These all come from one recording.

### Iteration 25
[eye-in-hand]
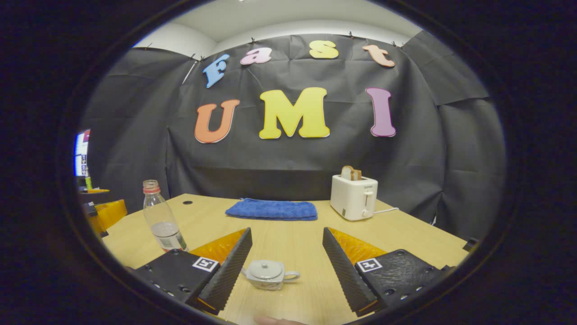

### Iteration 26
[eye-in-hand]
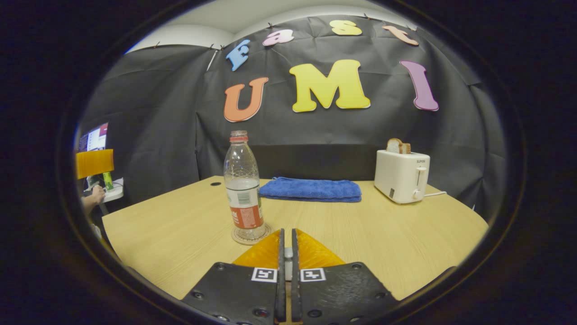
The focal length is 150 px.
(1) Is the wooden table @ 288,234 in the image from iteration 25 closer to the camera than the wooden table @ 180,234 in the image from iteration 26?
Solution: no
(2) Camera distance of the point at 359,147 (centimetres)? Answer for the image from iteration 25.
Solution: approx. 65.5 cm
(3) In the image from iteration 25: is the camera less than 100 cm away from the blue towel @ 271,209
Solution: yes
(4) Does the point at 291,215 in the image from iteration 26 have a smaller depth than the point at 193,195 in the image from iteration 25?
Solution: yes
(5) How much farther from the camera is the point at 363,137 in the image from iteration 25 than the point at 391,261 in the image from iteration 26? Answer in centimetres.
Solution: 48.5 cm
